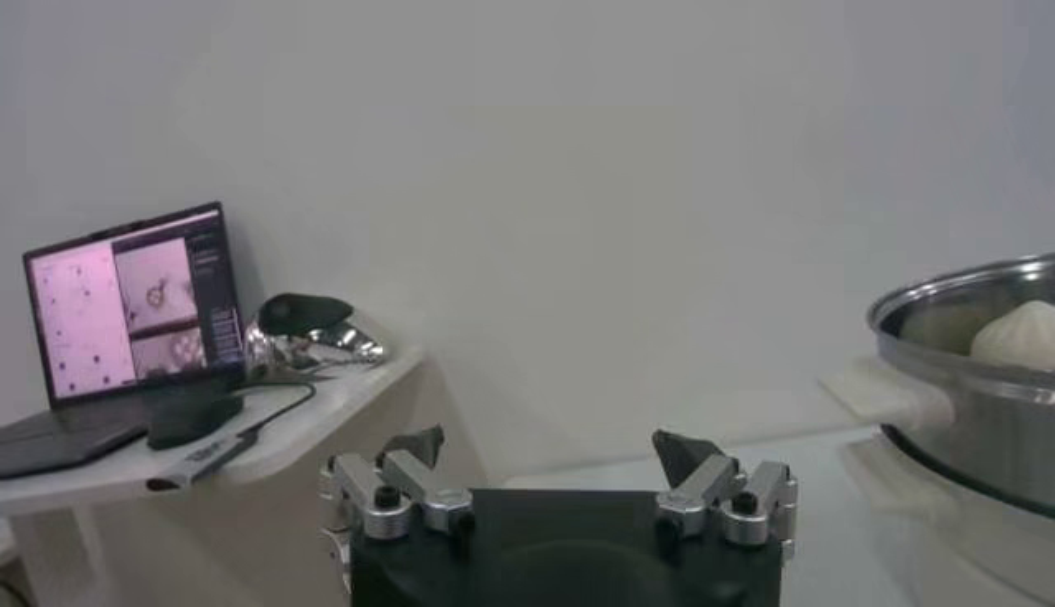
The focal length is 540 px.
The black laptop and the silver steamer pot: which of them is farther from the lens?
Between the black laptop and the silver steamer pot, the one lying at greater depth is the black laptop.

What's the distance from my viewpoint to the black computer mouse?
Measured from the camera, the black computer mouse is 52.6 cm away.

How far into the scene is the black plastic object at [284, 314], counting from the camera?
In camera coordinates, the black plastic object at [284, 314] has a depth of 69.8 cm.

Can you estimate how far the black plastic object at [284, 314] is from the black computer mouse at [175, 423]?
Going straight from the black computer mouse at [175, 423] to the black plastic object at [284, 314] covers 20.3 cm.

